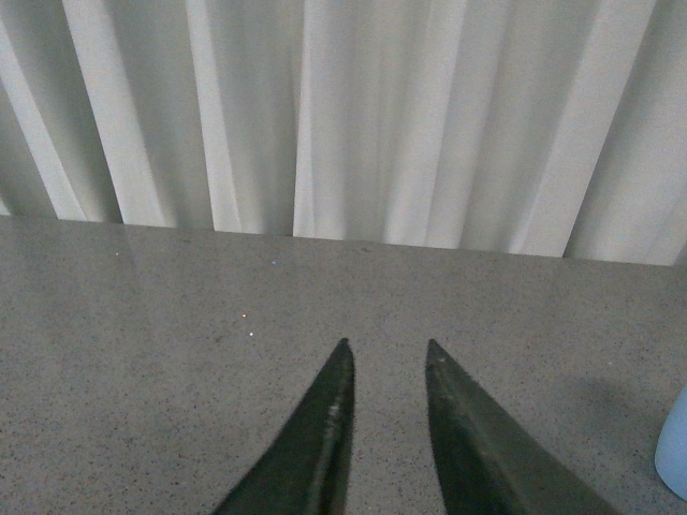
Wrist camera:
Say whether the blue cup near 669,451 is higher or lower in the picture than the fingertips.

lower

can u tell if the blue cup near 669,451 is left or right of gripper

right

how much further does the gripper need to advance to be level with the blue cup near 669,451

145 mm

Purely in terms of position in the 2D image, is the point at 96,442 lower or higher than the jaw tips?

lower

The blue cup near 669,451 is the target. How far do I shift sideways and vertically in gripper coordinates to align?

257 mm to the right, 235 mm down

